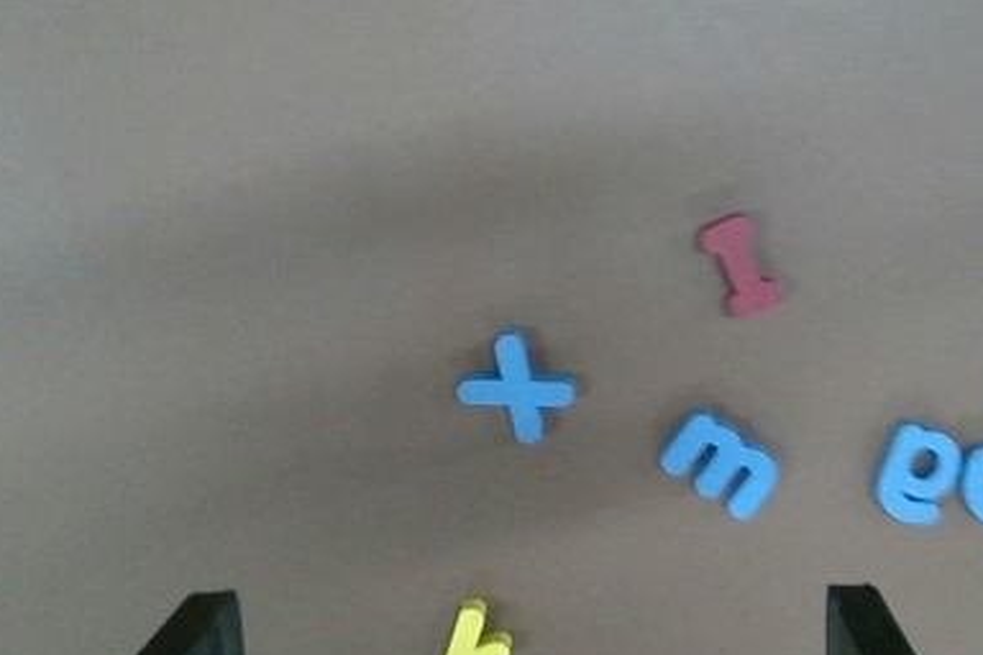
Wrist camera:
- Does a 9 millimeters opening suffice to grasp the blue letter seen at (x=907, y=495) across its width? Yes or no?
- No
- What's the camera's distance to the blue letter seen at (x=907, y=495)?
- 332 millimeters
